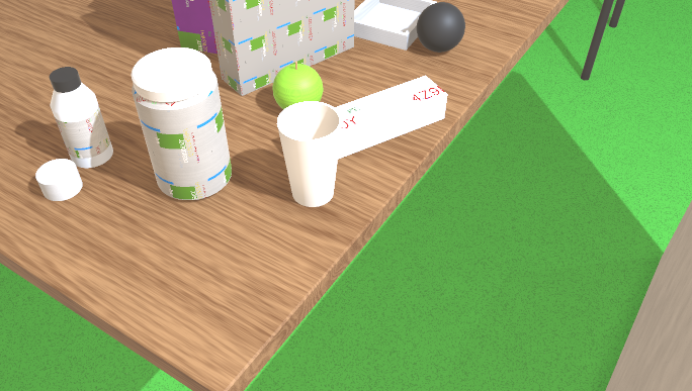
Question: For this image, determine the depth of the cap at [59, 180]. Round it.
Answer: Somewhere near 0.71 metres.

Question: Give me the depth of the jar at [182, 122]. Round it.
Answer: It's 0.64 metres away.

Question: For this image, is the ball at [440, 26] less than 0.4 metres away from the camera? Write 1 for yes and 0 for no.
Answer: 0

Question: I need the actual distance from the cap at [59, 180] to the jar at [182, 122], not the on-screen one. Round it.
Answer: Roughly 0.18 metres in a straight line.

Question: Roughly how far is the ball at [440, 26] from pixel [372, 107] in the actual scene? Round it.
Answer: It's about 0.19 metres.

Question: Tell me the distance between the camera and the box at [390, 114]. Round it.
Answer: Estimated at 0.77 metres.

